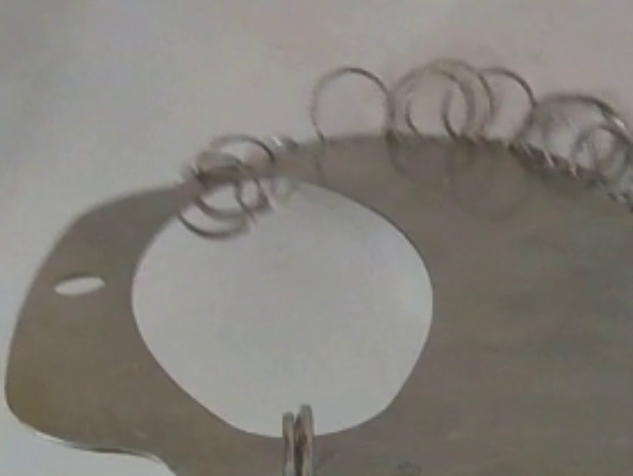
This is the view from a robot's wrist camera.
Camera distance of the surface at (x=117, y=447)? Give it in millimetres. The surface at (x=117, y=447) sits about 262 mm away.
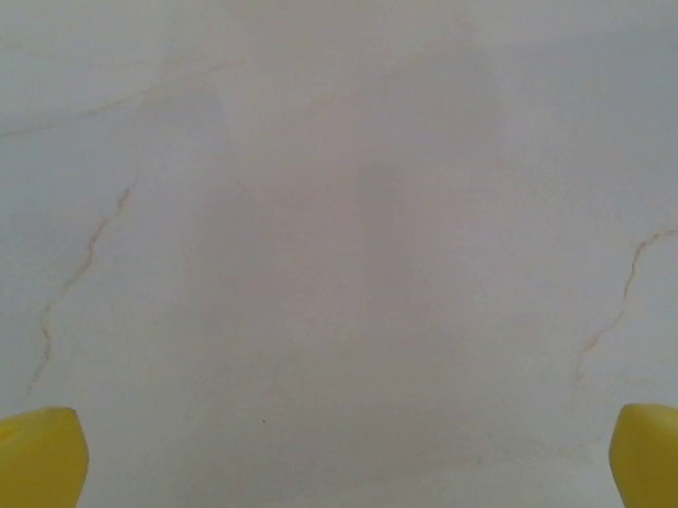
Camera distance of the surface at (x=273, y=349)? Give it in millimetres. The surface at (x=273, y=349) sits about 188 mm away.
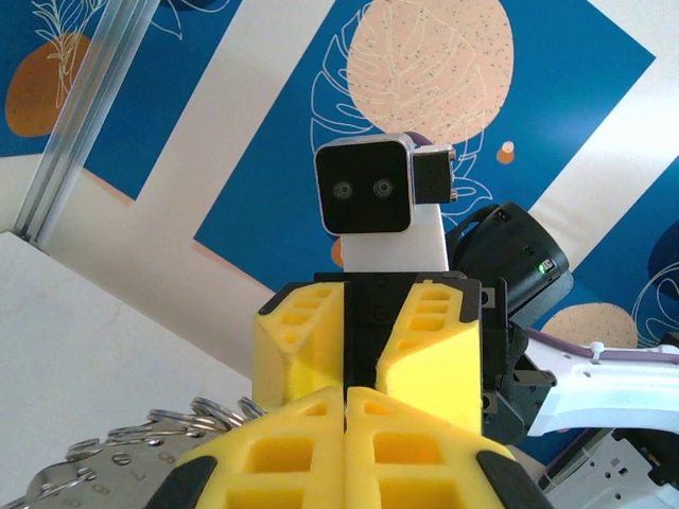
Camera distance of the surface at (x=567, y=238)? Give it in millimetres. The surface at (x=567, y=238) sits about 661 mm away.
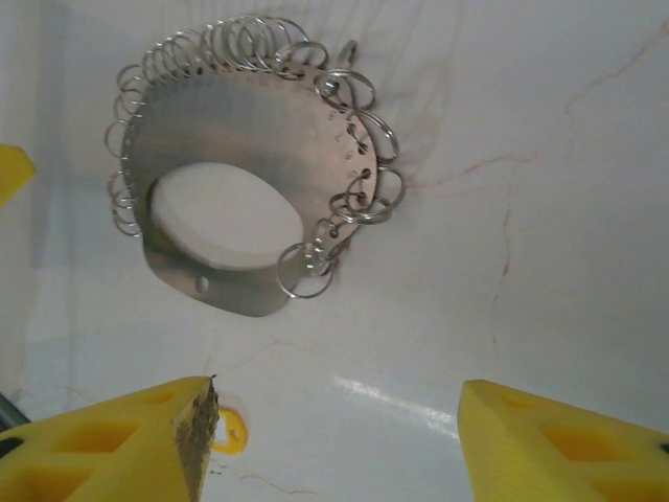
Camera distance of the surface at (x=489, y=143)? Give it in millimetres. The surface at (x=489, y=143) sits about 132 mm away.
